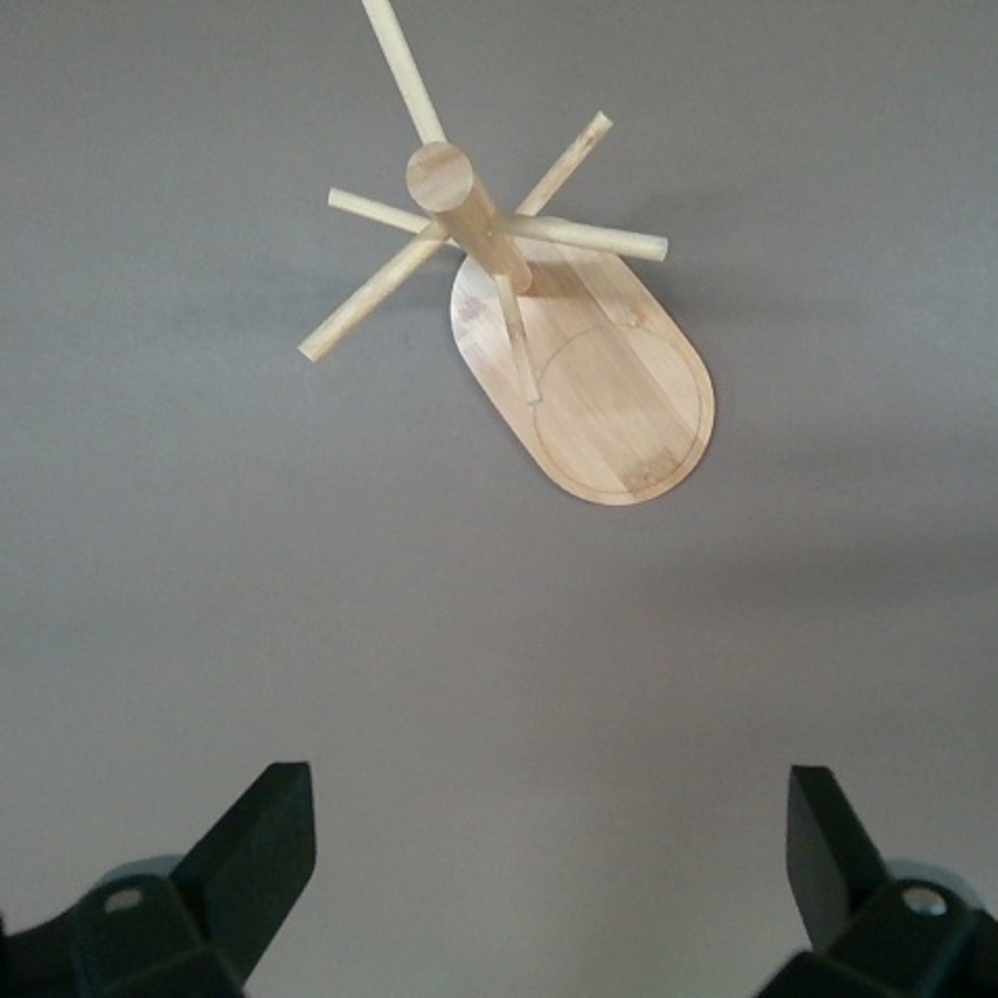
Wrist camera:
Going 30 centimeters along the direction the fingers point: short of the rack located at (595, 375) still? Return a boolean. True
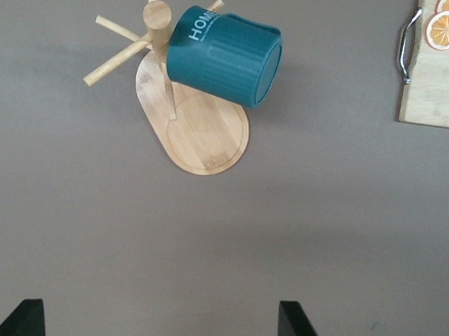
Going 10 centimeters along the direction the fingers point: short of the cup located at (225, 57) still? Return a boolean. True
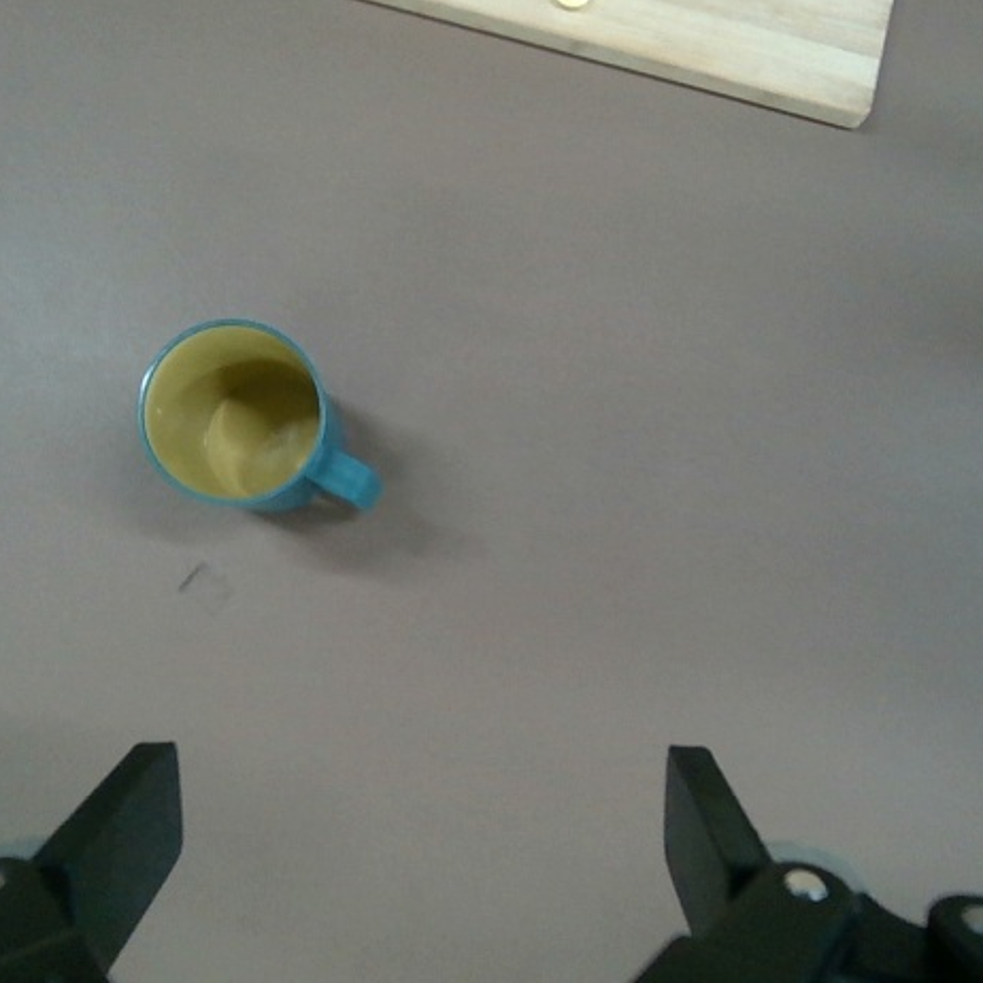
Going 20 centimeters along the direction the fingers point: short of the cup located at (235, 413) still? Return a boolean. True
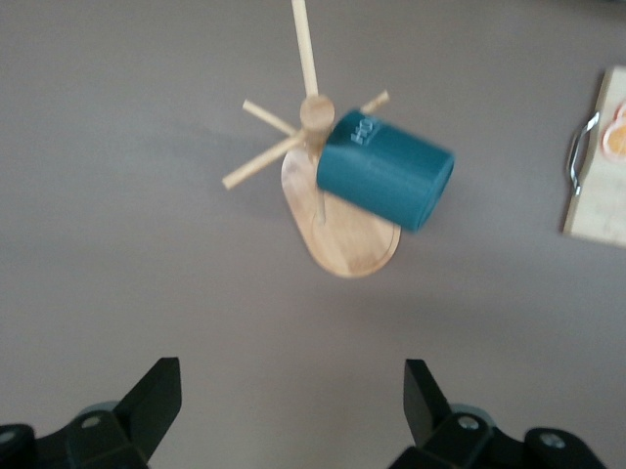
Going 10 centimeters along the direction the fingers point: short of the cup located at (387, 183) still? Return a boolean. True
